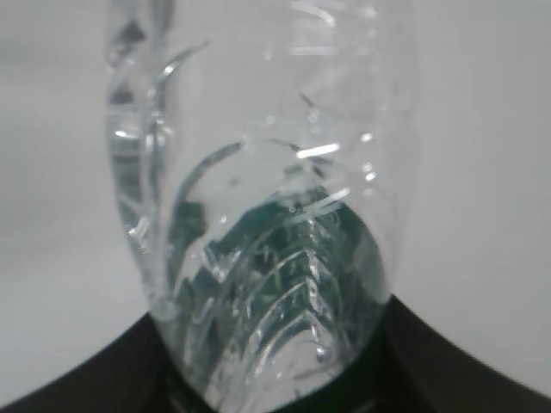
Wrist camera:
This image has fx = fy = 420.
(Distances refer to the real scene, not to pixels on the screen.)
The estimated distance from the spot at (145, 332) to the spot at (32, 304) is 9.5 inches.
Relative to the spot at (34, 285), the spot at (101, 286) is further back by 2.0 inches.
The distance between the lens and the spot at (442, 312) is 14.2 inches.
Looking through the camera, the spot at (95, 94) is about 11.7 inches away.
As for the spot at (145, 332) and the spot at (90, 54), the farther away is the spot at (90, 54).
